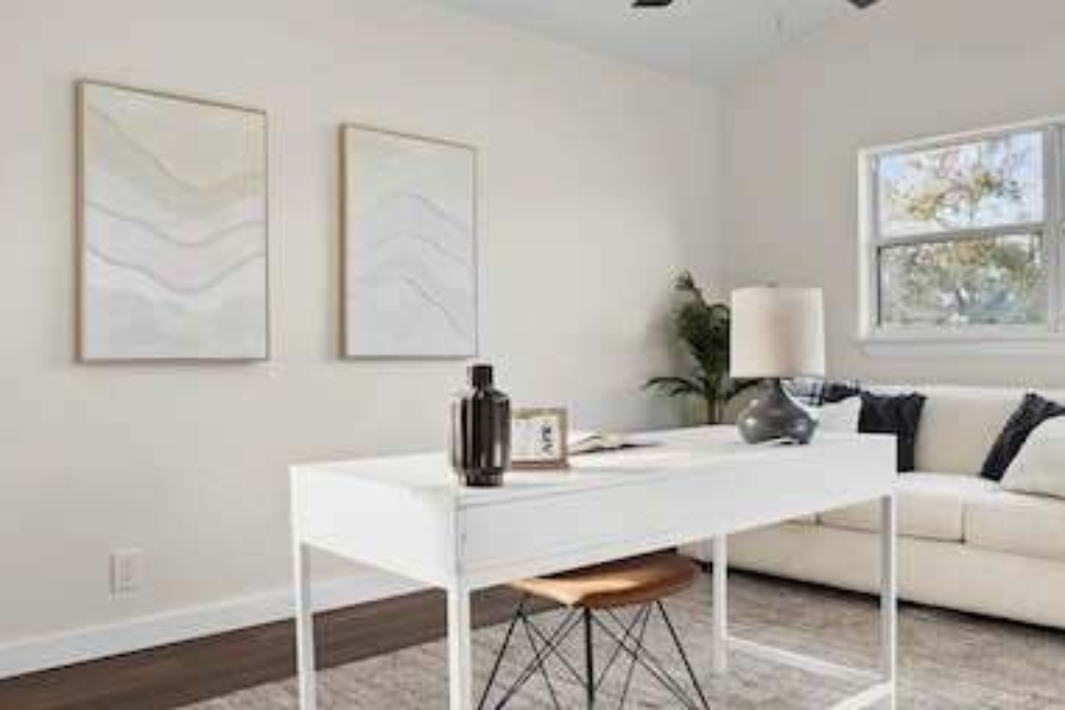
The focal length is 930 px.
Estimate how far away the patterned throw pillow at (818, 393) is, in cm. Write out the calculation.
Edges: (787, 391), (863, 389)
True span: about 36.3 cm
Span in the image = sqrt((863 - 787)^2 + (391 - 389)^2) = 76 px
Depth = focal length * true span / span in the image = 930 * 36.3 / 76 = 444.2 cm
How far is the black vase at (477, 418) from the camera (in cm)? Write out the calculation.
Edges: (482, 363), (479, 487)
True span: about 22.1 cm
Span in the image = sqrt((482 - 479)^2 + (487 - 363)^2) = 124 px
Depth = focal length * true span / span in the image = 930 * 22.1 / 124 = 165.8 cm
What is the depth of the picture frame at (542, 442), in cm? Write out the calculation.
Edges: (538, 407), (538, 469)
True span: about 12.3 cm
Span in the image = 469 - 407 = 62 px
Depth = focal length * true span / span in the image = 930 * 12.3 / 62 = 184.5 cm
